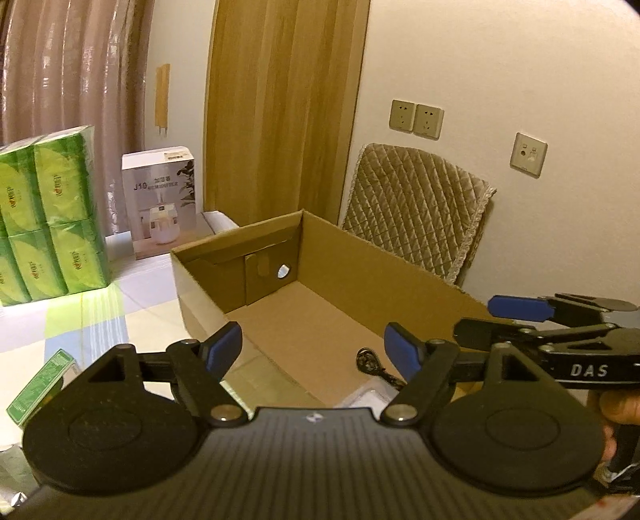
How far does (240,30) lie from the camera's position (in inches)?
20.59

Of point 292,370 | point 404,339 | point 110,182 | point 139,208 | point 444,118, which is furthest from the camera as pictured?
point 110,182

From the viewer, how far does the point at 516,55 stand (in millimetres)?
474

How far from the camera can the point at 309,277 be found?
481 mm

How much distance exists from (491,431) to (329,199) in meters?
0.975

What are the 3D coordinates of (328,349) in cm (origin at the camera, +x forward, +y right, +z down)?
(38.3, 1.8, 12.4)

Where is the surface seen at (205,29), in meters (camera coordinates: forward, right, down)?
(0.511, -0.252, -0.524)

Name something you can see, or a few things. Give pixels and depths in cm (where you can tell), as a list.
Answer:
- white humidifier carton (160, 200): 47.0 cm
- open cardboard box (360, 276): 40.2 cm
- small green packet (38, 386)
- clear plastic case (366, 398)
- patterned tablecloth (88, 320): 34.5 cm

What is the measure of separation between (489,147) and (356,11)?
56.6cm

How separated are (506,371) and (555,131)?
0.714 m

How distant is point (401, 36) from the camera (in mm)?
675

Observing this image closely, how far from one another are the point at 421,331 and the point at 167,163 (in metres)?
0.470

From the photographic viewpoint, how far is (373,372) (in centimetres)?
34.5

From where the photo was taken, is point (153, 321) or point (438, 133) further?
point (438, 133)

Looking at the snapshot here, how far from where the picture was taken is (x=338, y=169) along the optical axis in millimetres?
958

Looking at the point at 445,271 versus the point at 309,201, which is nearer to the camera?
the point at 445,271

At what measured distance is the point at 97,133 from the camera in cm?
97.2

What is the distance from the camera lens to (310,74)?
70.6 cm
